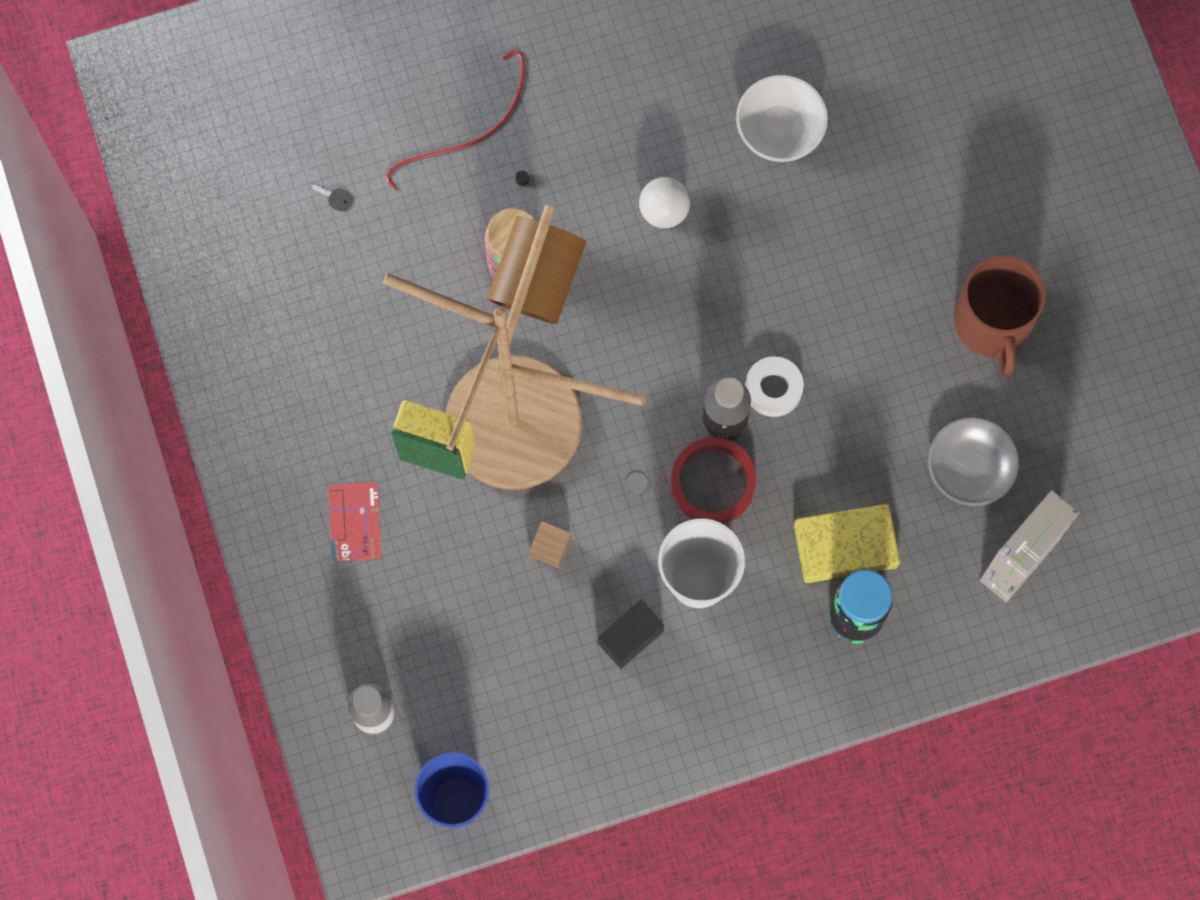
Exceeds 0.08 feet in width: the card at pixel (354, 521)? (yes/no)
Yes.
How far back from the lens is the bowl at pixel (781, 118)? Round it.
11 feet.
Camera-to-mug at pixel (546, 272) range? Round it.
9 feet.
